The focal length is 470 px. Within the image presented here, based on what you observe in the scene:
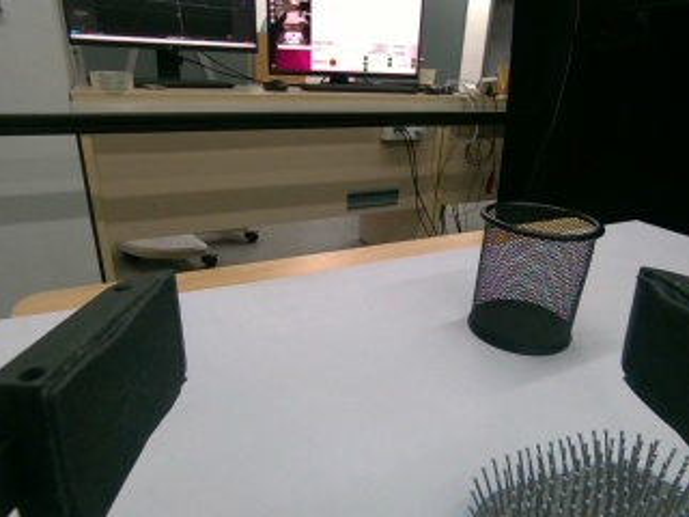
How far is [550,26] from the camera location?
1.410 meters

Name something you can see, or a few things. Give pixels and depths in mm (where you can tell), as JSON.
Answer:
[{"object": "cup", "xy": [535, 278], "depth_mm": 337}, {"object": "bristles", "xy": [601, 483]}]

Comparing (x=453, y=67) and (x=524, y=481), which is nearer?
(x=524, y=481)

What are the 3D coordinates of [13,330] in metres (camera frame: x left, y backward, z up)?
(0.258, -0.367, -0.057)

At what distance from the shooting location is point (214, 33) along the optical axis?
5.438 feet

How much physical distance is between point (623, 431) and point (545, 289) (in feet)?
0.343

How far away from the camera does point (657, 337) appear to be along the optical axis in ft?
0.259

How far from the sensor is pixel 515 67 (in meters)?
1.473

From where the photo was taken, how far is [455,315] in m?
0.412

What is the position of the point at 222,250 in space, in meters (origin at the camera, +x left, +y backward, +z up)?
(0.562, -2.171, 0.034)

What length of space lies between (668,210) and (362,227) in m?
1.312

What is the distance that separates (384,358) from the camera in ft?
1.142

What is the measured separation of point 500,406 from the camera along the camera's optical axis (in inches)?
11.80

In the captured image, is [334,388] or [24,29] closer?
[334,388]

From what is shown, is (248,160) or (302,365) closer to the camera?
(302,365)

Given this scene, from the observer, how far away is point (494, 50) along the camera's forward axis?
16.777ft

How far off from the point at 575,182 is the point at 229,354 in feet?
5.029

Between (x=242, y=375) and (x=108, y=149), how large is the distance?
1195 mm
